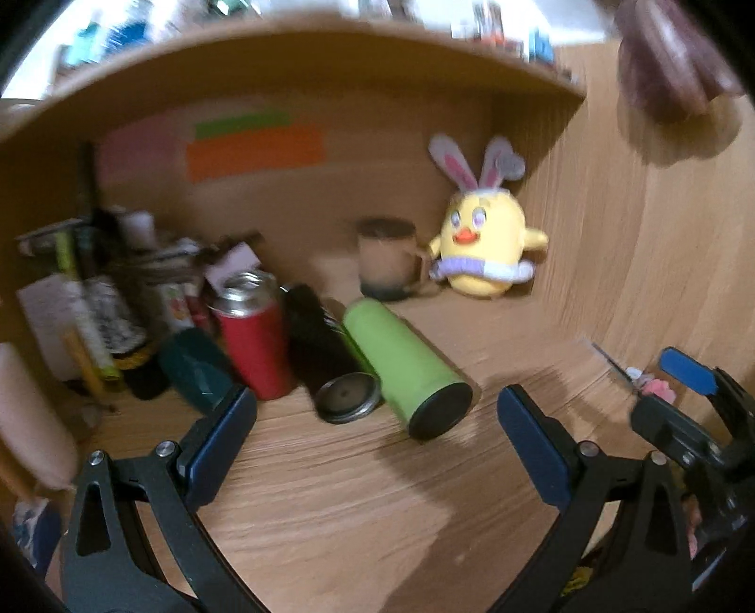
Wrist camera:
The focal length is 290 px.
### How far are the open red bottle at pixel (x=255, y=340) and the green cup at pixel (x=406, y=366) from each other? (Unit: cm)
13.6 centimetres

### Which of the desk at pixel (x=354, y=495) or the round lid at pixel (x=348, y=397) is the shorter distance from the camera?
the desk

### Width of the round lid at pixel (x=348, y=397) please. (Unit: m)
0.064 metres

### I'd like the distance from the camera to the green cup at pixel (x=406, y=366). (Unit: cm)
24.7 centimetres

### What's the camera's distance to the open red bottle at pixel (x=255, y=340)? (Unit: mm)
242 millimetres

